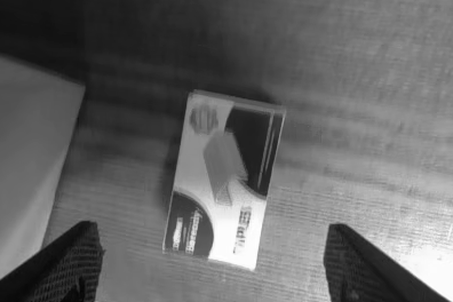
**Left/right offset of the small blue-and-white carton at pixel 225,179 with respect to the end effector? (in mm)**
4 mm right.

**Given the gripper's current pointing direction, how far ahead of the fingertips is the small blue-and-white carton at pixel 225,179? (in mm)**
~25 mm.

